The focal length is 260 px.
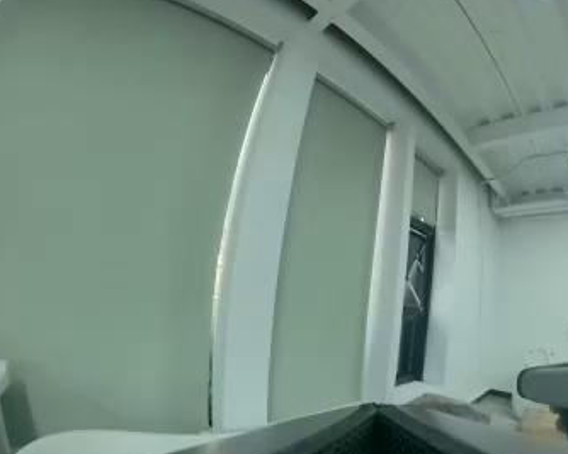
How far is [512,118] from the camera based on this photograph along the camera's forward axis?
5.994 ft

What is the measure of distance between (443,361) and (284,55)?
8.805 feet

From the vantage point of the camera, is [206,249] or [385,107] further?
[385,107]

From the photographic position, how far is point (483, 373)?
2169mm

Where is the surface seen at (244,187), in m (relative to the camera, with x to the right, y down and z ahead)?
(-0.188, -0.183, 1.282)

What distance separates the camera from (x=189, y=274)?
1225 millimetres

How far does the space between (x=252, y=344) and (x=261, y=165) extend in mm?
826

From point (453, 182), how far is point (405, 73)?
129.5 centimetres

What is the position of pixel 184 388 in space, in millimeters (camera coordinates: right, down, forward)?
(-510, 711, 1090)

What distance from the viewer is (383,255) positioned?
1.744m

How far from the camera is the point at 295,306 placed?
141.2 cm

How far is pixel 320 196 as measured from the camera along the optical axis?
1638mm

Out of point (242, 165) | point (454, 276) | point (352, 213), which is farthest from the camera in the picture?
point (454, 276)

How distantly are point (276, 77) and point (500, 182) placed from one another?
120.93 inches

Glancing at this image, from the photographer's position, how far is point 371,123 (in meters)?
2.009

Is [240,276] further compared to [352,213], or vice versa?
[352,213]

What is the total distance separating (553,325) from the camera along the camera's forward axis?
1845mm

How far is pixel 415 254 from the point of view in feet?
7.252

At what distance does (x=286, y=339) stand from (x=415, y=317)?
1443 mm

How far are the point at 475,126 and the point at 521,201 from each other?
5.478 ft

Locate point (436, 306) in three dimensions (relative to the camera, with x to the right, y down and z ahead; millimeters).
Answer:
(1427, 741, 2072)

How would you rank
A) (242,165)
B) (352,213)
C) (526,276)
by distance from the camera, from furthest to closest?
(526,276) > (352,213) > (242,165)

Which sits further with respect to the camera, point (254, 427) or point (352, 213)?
point (352, 213)
